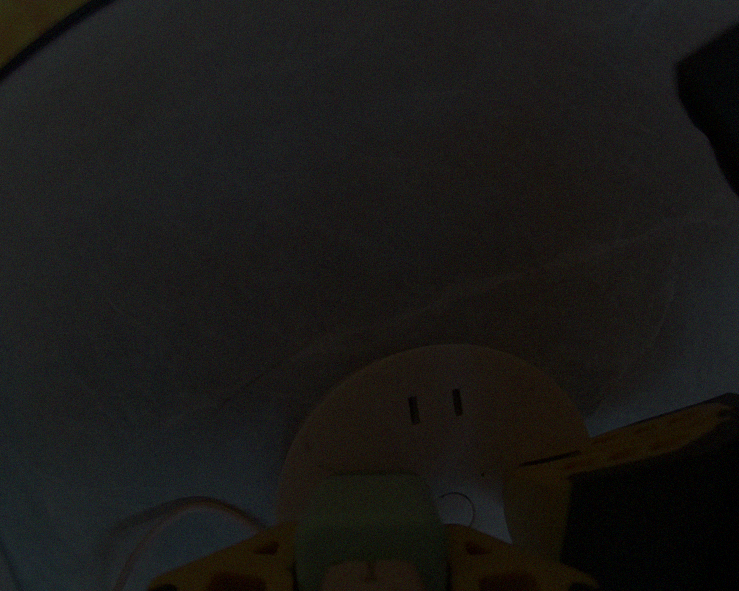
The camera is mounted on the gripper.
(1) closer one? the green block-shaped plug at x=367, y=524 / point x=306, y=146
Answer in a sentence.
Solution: Depth-wise, of the green block-shaped plug at x=367, y=524 and point x=306, y=146, the nearer is the green block-shaped plug at x=367, y=524.
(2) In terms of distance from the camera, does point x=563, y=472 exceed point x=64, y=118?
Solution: Nope.
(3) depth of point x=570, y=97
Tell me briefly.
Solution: Point x=570, y=97 lies at roughly 16.9 cm from the camera.
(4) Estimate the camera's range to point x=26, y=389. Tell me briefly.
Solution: Point x=26, y=389 sits 15.3 cm from the camera.
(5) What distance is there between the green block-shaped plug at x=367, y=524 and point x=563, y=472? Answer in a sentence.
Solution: The actual distance between the green block-shaped plug at x=367, y=524 and point x=563, y=472 is close to 5.0 cm.
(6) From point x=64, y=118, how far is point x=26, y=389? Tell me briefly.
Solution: From point x=64, y=118 to point x=26, y=389 it is 13.4 cm.
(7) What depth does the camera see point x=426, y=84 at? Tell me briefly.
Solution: Point x=426, y=84 is at a depth of 16.9 cm.
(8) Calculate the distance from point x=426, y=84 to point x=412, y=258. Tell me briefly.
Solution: distance from point x=426, y=84 to point x=412, y=258 is roughly 7.5 cm
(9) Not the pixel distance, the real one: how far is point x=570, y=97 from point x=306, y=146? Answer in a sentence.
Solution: The vector from point x=570, y=97 to point x=306, y=146 has a length of 11.7 cm.
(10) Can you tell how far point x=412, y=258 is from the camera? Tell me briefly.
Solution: The depth of point x=412, y=258 is 15.9 cm.
